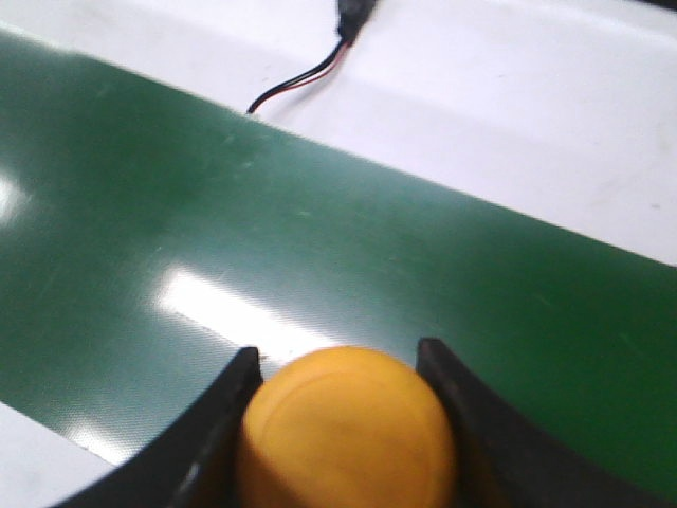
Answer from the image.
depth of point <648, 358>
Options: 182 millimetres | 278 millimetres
182 millimetres
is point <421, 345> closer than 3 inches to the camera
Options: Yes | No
No
